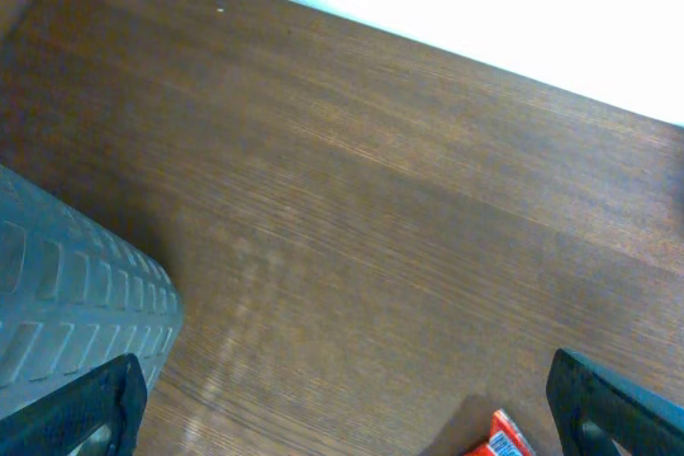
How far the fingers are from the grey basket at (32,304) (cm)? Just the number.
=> 15.0
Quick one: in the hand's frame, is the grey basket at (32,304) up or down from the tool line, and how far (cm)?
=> 3.0 down
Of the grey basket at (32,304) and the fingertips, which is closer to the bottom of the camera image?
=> the fingertips
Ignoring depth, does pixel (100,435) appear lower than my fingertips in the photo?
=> yes
